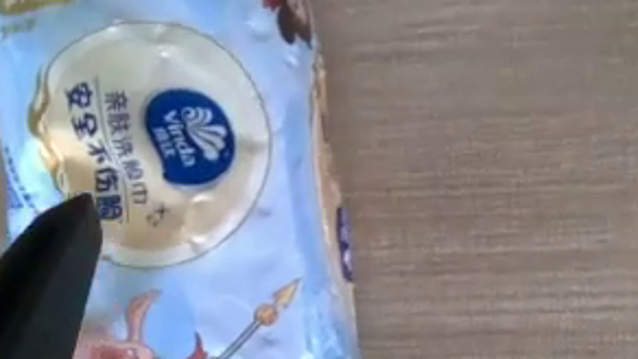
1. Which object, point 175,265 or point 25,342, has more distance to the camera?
Point 175,265
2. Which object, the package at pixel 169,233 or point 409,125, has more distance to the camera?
Point 409,125
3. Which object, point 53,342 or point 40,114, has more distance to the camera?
Point 40,114
